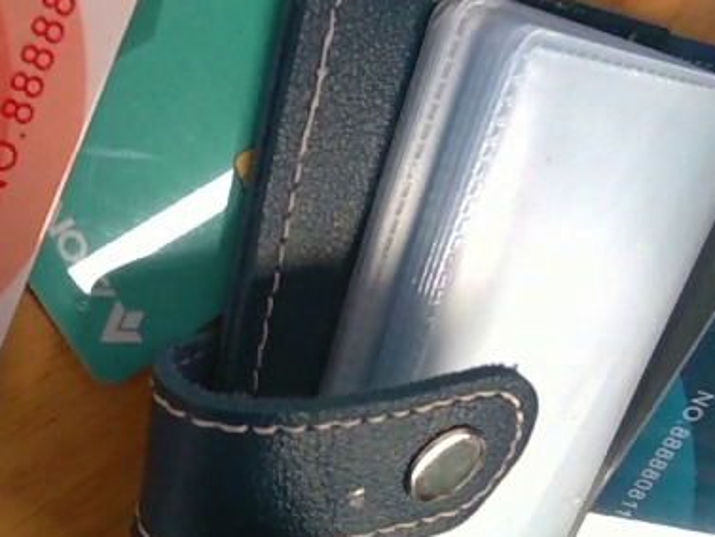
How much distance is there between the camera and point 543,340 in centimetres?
9.8

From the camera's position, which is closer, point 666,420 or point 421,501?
point 421,501

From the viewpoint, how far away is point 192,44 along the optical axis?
0.065 meters

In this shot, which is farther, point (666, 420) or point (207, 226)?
point (666, 420)

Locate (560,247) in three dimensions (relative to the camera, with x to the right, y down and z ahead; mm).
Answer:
(24, -2, 92)

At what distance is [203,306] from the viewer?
3.06 inches

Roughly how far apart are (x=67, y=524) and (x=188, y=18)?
0.056 metres

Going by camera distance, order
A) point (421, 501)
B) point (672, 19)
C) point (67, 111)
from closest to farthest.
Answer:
point (67, 111), point (421, 501), point (672, 19)

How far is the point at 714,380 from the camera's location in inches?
4.74

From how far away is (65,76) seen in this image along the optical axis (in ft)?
0.193

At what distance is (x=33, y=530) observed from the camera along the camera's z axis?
0.076 meters

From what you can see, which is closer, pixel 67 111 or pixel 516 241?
pixel 67 111

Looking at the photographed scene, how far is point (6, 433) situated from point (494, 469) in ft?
0.173

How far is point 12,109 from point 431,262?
45 millimetres

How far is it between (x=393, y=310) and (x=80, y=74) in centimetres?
4.1

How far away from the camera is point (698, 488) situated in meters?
0.128

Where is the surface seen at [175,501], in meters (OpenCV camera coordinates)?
(-0.017, 0.022, 0.068)

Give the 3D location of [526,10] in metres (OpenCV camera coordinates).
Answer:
(0.017, -0.027, 0.081)

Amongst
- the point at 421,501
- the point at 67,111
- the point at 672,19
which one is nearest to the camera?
the point at 67,111

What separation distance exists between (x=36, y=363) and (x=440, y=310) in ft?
0.142

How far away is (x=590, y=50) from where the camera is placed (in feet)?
0.266

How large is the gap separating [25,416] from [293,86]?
0.042 m

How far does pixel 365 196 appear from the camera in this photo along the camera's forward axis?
0.260ft
